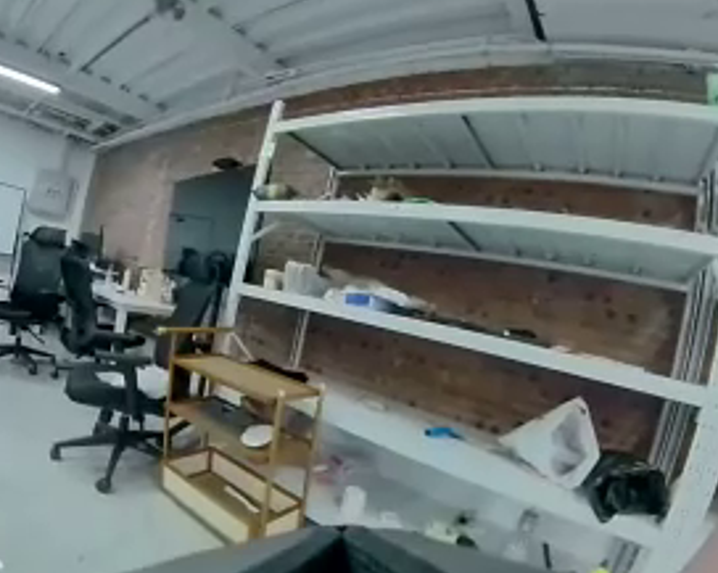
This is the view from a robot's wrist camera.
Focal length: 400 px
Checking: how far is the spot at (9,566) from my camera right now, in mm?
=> 810 mm
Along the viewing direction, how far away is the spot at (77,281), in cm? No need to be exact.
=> 248 cm
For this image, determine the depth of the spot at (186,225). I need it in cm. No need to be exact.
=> 277 cm
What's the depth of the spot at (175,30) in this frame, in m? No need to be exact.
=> 2.76 m
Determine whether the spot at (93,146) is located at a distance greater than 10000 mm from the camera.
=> no
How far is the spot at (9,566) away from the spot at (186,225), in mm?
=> 2368 mm
